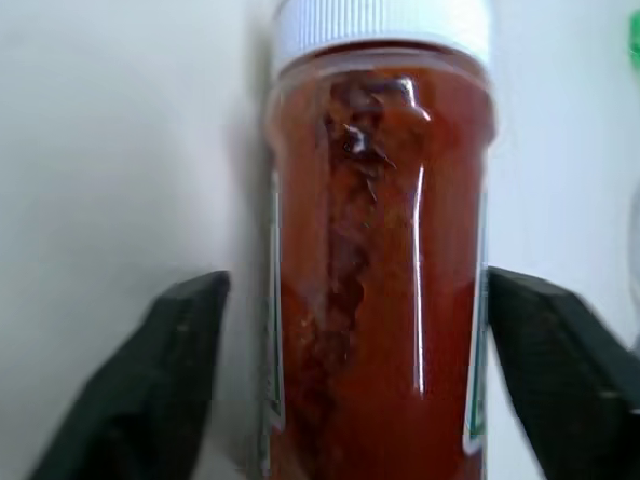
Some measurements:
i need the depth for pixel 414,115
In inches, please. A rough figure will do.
3 inches
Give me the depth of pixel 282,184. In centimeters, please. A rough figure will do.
8 centimeters
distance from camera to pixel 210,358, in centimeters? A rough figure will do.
8 centimeters
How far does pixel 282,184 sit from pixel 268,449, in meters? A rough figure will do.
0.05 meters
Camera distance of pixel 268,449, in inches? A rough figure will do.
3 inches
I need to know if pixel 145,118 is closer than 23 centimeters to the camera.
yes
